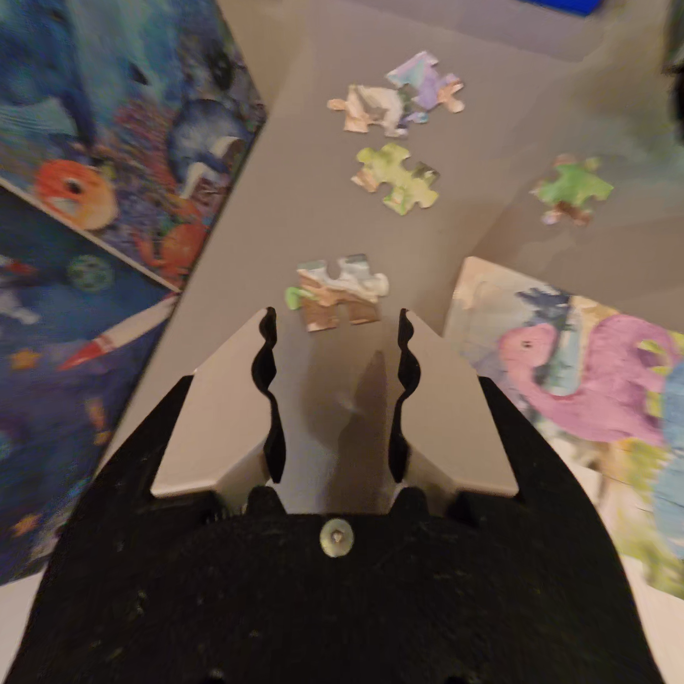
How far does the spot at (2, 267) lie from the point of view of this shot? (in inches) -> approximately 4 in
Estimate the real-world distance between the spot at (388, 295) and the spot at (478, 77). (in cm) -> approximately 21 cm
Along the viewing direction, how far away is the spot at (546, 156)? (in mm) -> approximately 219 mm
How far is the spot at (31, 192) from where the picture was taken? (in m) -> approximately 0.11 m
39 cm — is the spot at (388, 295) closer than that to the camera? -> yes
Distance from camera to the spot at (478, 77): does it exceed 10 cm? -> yes
